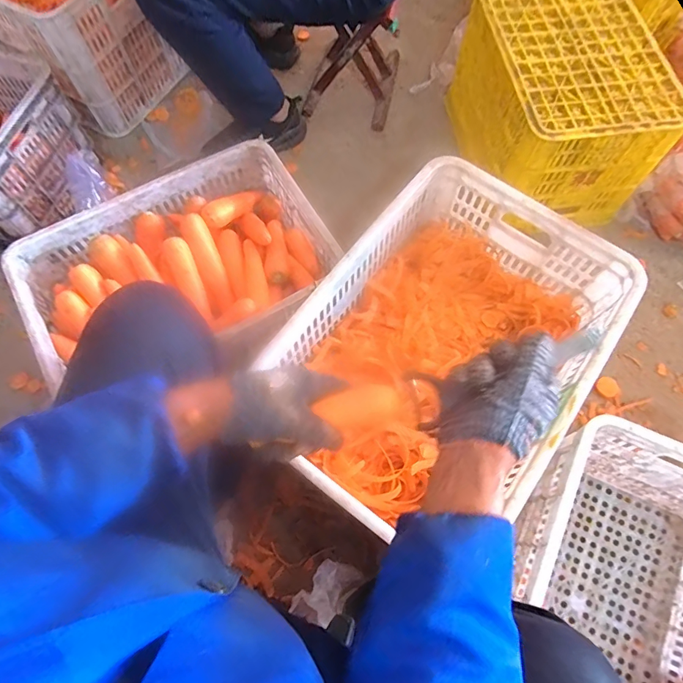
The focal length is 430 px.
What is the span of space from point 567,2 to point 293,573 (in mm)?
1431

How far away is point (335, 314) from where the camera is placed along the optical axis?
0.805 meters

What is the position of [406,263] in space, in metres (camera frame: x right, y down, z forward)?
(0.133, -0.157, 0.893)

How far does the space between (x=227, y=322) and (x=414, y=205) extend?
0.416 m

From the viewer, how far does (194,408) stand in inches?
15.17

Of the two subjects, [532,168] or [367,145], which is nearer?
[532,168]

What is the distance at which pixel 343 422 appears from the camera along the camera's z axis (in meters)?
0.738

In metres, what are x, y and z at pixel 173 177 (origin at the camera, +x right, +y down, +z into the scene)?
(-0.318, -0.309, 0.849)

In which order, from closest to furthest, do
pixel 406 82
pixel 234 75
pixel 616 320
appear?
pixel 616 320 → pixel 234 75 → pixel 406 82

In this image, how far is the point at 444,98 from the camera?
1391 mm

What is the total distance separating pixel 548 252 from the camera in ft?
2.732

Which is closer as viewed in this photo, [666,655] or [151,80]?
[666,655]

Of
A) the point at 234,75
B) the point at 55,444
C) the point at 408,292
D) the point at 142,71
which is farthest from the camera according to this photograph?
the point at 142,71

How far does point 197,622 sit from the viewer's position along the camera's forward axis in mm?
268

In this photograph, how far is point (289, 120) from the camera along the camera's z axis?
1.217m

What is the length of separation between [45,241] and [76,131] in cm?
46.4

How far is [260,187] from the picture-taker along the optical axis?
0.958m

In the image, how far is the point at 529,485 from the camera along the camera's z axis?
0.583m

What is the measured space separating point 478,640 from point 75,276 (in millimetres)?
804

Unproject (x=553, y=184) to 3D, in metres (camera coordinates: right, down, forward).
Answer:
(0.497, -0.364, 1.032)

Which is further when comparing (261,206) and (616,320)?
(261,206)

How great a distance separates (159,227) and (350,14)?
0.656m

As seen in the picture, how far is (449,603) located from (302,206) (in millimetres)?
699
